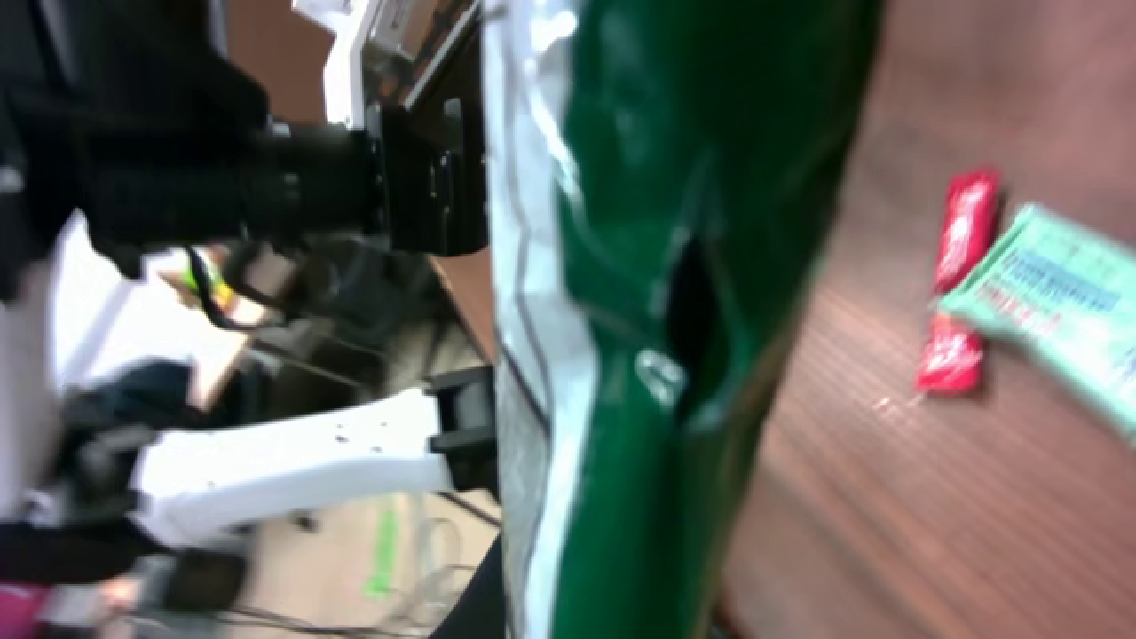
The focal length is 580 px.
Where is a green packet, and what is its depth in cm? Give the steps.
Location: (1048, 295)
Endpoints: (1042, 363), (1123, 246)
Apparent span = √((1123 - 1042)² + (363 - 246)²) = 142 px
True span ≈ 7.2 cm
Depth = focal length · true span / apparent span = 580 · 7.2 / 142 = 29.4 cm
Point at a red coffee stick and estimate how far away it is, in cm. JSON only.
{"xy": [952, 352], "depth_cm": 34.4}
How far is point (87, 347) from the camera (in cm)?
223.8
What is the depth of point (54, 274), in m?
0.27
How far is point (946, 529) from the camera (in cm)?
31.8
